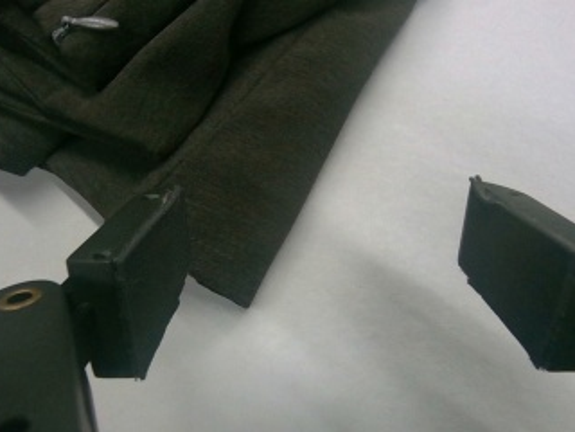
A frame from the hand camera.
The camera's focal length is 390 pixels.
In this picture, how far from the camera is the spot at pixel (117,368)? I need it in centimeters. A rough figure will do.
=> The spot at pixel (117,368) is at a depth of 8 centimeters.
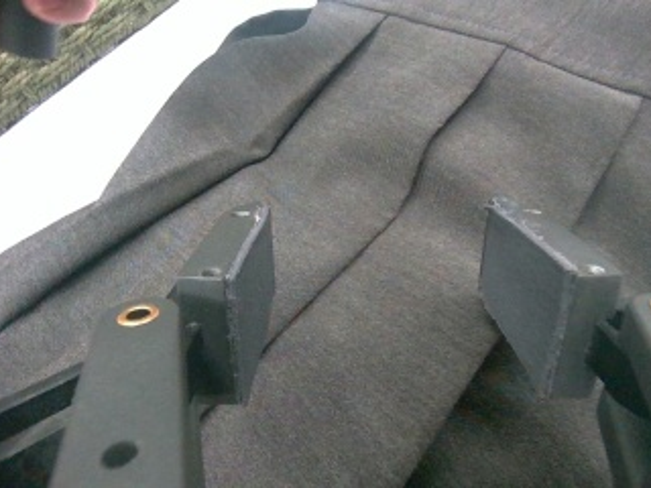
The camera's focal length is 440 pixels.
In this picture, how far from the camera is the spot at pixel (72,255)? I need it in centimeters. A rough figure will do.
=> The spot at pixel (72,255) is at a depth of 17 centimeters.
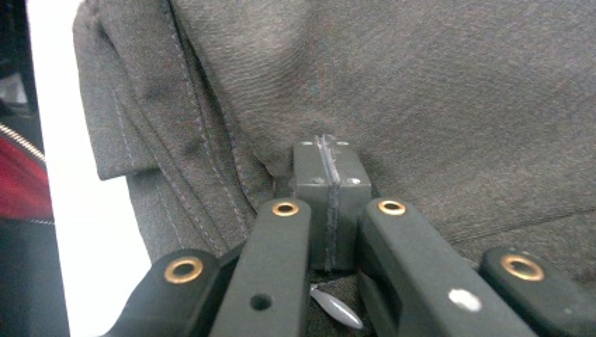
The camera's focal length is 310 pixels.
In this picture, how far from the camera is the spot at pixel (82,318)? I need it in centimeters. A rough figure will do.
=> The spot at pixel (82,318) is at a depth of 13 centimeters.
